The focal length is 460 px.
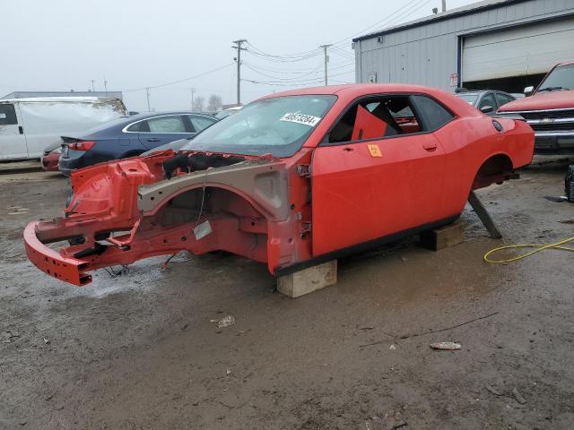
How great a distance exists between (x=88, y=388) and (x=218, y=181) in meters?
1.44

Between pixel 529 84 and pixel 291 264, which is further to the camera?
pixel 529 84

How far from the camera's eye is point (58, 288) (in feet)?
13.6

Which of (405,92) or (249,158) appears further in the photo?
(405,92)

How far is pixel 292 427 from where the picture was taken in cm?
223

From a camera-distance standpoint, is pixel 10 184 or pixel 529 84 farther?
pixel 529 84

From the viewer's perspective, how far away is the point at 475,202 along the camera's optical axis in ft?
16.2

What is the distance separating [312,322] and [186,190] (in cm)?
128

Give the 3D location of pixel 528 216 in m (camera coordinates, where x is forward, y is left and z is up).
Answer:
(5.77, -3.04, -0.02)

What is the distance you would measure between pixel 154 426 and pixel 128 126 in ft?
22.1

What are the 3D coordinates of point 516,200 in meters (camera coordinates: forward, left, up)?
(6.75, -3.37, 0.22)

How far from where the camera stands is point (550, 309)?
3295 millimetres

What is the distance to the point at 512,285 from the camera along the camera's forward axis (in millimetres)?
3736

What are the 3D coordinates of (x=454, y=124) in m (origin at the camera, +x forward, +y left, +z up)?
(4.30, -1.57, 0.85)

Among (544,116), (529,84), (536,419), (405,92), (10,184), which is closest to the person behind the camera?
(536,419)

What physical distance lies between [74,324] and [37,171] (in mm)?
12836

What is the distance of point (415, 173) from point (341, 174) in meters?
0.84

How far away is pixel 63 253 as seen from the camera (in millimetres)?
2869

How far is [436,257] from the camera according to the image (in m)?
4.44

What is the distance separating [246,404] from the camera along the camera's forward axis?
2426 mm

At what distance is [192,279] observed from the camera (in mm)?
4188

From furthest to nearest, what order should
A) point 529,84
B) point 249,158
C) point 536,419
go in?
point 529,84 > point 249,158 > point 536,419

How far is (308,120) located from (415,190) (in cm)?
111
